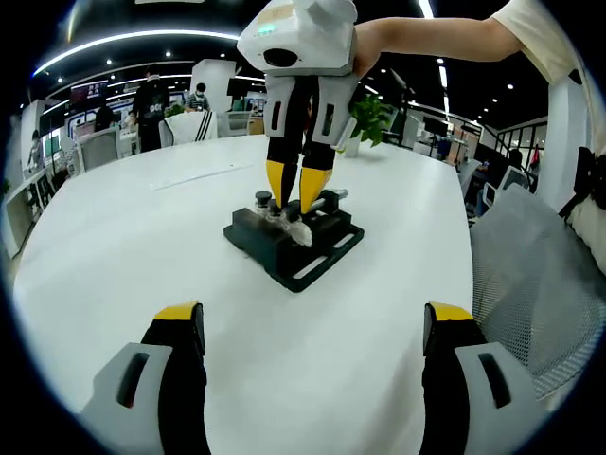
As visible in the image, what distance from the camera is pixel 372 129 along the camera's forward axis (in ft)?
2.384

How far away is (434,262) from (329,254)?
6.16 inches

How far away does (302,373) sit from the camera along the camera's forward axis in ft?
0.373

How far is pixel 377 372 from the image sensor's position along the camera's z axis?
11.6cm

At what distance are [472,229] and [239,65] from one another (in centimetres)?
662.5

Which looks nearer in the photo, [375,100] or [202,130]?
[375,100]

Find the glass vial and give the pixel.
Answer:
(291, 227)

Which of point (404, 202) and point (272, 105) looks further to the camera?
point (404, 202)

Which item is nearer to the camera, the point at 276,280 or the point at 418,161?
the point at 276,280

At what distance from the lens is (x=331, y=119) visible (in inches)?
5.61

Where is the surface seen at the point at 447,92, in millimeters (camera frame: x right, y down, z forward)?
(3805, -3552, 3725)

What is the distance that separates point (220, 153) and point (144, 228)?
0.515 meters

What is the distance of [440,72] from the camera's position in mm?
3116

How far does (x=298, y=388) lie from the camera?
0.339ft

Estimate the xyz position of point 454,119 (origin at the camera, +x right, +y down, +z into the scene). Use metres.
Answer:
(4.469, -3.126, 4.459)

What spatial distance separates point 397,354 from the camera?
12.9 centimetres

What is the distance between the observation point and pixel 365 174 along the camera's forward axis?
0.586 m

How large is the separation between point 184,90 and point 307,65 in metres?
6.190
